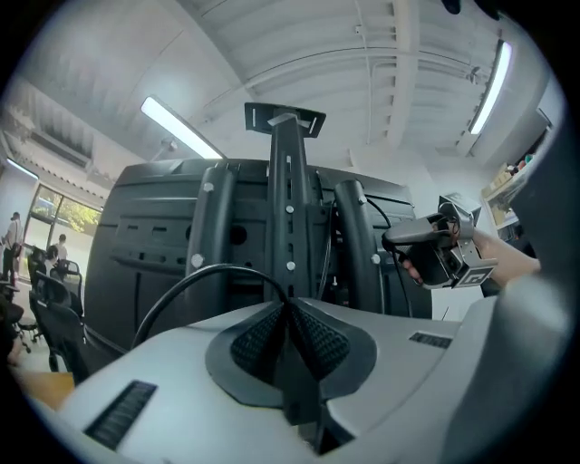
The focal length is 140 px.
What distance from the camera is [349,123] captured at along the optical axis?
1.442m

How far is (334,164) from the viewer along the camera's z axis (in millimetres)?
2086

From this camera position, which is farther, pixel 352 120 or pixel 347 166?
pixel 347 166

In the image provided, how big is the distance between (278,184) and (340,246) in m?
0.152

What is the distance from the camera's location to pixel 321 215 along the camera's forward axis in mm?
236

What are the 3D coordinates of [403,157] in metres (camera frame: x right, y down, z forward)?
(1.959, -1.222, 1.749)

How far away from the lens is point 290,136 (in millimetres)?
288

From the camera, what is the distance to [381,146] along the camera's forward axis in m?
1.688

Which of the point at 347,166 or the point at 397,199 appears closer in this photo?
the point at 397,199

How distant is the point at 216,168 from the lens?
17.8 centimetres

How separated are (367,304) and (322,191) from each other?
1.003 feet

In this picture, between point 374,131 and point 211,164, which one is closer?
point 211,164

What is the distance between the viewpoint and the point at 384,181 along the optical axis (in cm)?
50.4

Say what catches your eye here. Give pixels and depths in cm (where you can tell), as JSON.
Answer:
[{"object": "cable", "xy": [219, 268]}, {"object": "stand", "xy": [288, 209], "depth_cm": 22.3}]

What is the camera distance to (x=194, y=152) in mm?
1308

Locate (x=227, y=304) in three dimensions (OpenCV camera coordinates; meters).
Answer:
(-0.076, 0.093, 0.151)

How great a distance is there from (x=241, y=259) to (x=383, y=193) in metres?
0.531

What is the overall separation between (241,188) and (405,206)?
0.600 metres
